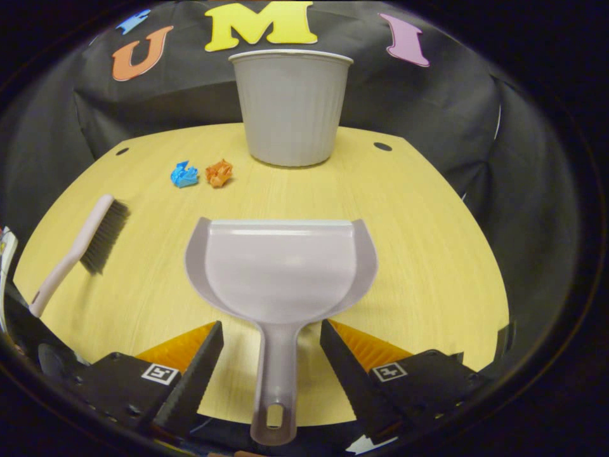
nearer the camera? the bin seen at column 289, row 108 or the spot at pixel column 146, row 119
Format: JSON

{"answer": "bin seen at column 289, row 108"}

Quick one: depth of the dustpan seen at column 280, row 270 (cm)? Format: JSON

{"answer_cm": 22.3}

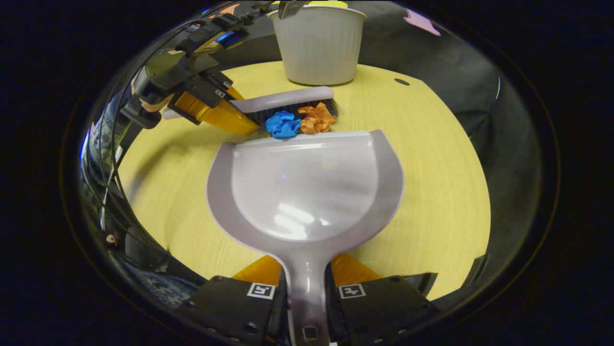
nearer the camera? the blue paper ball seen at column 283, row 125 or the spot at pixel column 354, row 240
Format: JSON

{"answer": "spot at pixel column 354, row 240"}

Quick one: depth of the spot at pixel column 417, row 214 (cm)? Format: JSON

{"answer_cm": 15.8}

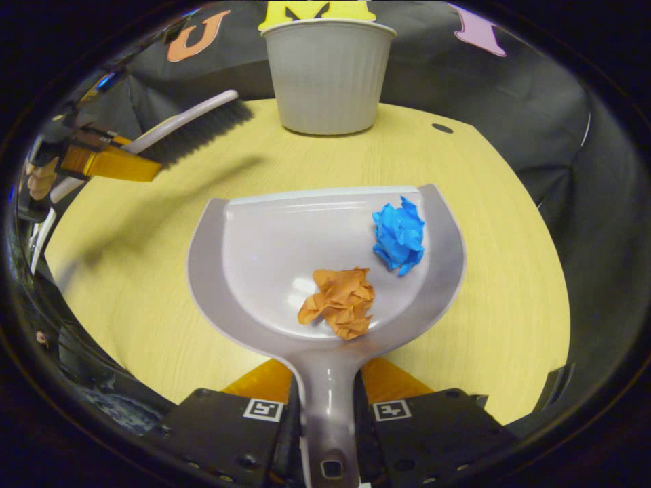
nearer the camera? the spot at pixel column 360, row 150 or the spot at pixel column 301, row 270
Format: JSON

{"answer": "spot at pixel column 301, row 270"}

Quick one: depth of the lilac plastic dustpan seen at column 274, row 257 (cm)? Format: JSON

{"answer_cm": 18.5}

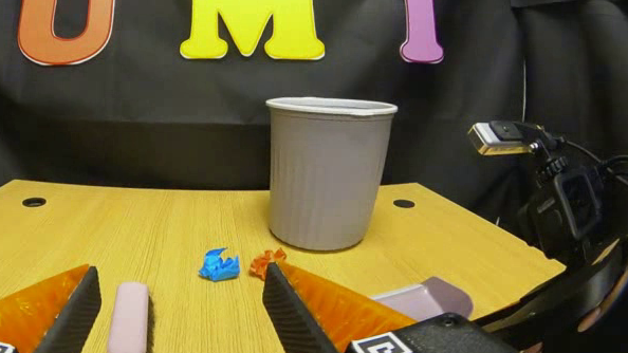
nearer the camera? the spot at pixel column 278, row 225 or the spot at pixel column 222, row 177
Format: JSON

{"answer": "spot at pixel column 278, row 225"}

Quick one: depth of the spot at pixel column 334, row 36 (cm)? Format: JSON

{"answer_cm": 66.5}

